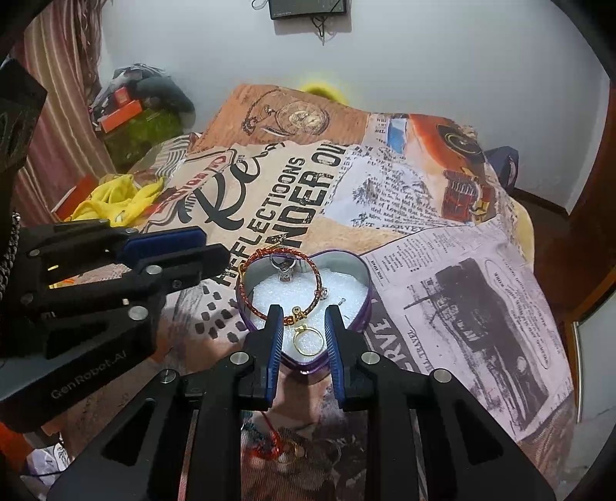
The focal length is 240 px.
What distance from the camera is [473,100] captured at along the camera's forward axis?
2.745ft

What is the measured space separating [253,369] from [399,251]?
0.620 feet

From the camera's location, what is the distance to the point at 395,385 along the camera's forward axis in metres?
0.06

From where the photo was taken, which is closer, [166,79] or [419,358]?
[419,358]

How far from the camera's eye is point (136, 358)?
6.4 cm

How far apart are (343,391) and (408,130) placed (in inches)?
25.83

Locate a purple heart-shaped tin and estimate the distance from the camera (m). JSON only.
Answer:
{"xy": [366, 278], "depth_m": 0.168}

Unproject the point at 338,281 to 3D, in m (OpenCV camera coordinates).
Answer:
(0.029, 0.021, 0.181)

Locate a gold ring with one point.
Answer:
(306,340)

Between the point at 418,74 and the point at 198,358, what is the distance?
1.43 m

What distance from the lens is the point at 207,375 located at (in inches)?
2.81

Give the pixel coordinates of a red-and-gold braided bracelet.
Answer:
(315, 278)

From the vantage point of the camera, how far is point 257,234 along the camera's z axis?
0.26 metres

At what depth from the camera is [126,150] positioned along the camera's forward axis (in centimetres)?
117.4

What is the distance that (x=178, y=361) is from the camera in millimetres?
151

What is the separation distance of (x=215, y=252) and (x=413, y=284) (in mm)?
161

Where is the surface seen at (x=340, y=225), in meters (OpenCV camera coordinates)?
(0.043, -0.031, 0.248)

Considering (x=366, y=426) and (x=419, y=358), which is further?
(x=419, y=358)

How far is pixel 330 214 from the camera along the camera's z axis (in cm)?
25.6

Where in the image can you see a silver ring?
(284, 267)

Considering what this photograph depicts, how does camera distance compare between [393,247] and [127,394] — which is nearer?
[127,394]
